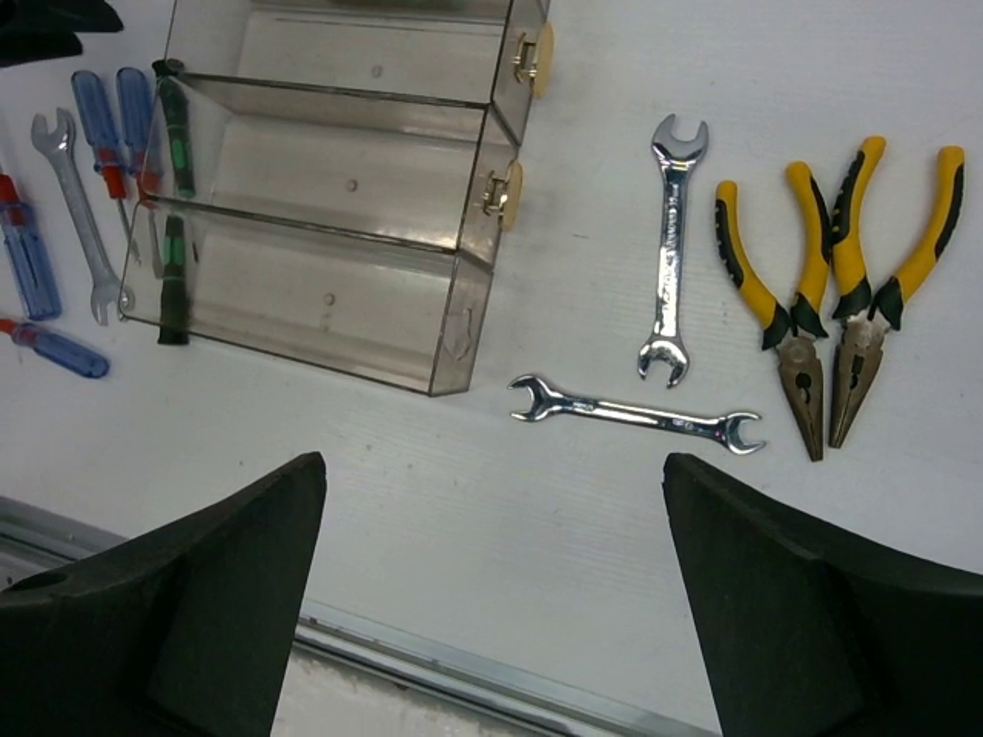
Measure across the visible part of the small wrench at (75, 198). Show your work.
Real span ≈ 14.6 cm
Opposite edges: (53, 131), (111, 303)
Apparent span = √((111 − 53)² + (303 − 131)²) = 182 px
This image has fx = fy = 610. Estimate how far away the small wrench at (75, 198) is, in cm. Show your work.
Distance = focal length × real span / apparent span = 610 × 14.6 / 182 = 48.9 cm
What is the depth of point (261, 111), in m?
0.413
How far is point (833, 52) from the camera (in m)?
0.327
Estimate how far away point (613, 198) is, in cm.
35.8
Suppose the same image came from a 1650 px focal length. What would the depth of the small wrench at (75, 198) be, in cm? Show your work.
Distance = focal length × real span / apparent span = 1650 × 14.6 / 182 = 132.4 cm
